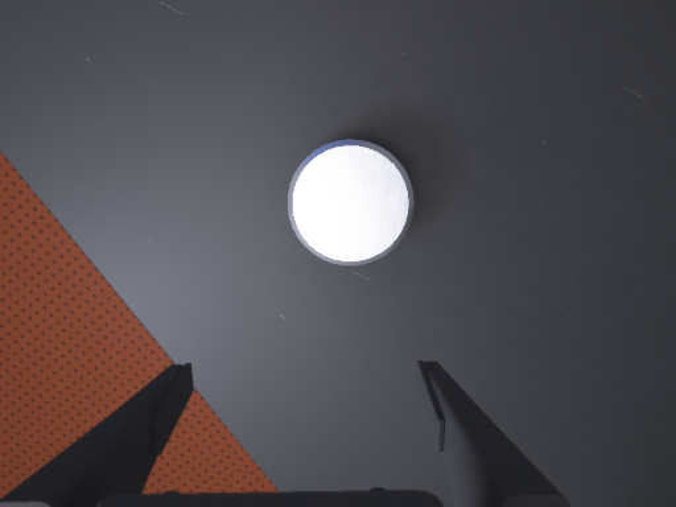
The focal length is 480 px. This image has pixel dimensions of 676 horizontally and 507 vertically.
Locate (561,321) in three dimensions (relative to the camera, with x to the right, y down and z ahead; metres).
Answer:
(0.172, 0.052, 0.372)

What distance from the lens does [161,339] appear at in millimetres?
382

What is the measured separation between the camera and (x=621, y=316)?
1.214 feet

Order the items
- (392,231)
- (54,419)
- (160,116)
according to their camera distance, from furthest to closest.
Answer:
1. (54,419)
2. (160,116)
3. (392,231)

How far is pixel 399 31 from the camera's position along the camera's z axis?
33.1 centimetres

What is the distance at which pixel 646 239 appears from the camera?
1.172ft

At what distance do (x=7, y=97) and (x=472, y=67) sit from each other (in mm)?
329

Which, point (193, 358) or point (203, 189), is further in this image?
point (193, 358)

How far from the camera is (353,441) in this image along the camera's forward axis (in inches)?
15.63

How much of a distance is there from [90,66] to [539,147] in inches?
12.68

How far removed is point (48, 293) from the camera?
1.237 m

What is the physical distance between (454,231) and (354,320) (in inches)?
4.00

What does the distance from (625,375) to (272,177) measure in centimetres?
31.3

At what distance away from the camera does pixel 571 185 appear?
350 millimetres

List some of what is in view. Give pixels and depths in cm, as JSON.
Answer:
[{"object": "can", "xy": [350, 202], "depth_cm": 32.1}]

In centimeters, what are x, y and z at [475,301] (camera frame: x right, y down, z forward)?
(10.5, 3.7, 37.0)

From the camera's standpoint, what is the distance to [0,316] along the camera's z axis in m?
1.253
